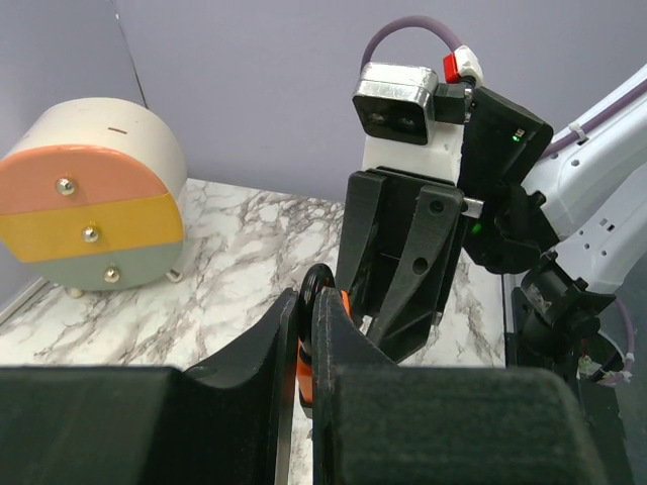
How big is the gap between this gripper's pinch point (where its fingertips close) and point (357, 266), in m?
0.08

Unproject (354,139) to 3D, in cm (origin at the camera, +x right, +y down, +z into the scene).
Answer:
(5.2, -20.8, 76.4)

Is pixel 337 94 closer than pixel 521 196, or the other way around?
pixel 521 196

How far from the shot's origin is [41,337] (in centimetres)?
56.1

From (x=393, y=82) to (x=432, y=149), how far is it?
4.5cm

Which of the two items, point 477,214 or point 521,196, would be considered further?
point 521,196

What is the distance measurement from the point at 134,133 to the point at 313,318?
527mm

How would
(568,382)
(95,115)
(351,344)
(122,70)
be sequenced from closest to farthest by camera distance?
(351,344) → (568,382) → (95,115) → (122,70)

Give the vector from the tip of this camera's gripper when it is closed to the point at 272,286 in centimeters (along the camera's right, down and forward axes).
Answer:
(-8.0, 4.3, 48.6)

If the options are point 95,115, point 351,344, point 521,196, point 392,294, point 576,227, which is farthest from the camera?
point 95,115

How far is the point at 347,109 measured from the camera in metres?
0.73

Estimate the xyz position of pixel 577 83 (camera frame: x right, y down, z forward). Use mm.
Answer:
(386, -253, 603)

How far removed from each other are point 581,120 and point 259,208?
57.9cm

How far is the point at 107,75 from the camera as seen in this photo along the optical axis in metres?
0.73

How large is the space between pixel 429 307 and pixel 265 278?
1.449 ft

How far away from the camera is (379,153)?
24.4 cm

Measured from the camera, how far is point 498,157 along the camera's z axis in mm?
270

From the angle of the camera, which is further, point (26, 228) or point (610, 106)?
point (26, 228)

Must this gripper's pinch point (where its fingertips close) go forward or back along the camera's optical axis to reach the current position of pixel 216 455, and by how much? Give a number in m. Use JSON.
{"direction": "back", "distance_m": 0.109}

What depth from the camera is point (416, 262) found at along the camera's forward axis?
0.22m

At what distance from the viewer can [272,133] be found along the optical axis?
80.4cm

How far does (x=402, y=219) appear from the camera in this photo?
0.768 ft

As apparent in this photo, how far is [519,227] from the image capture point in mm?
311

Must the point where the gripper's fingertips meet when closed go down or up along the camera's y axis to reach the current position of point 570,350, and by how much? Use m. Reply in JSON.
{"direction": "down", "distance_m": 0.114}

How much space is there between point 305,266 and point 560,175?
0.42 m

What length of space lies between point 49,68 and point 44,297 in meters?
0.36

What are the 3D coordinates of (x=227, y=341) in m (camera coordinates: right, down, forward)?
(-0.140, 0.131, 0.558)
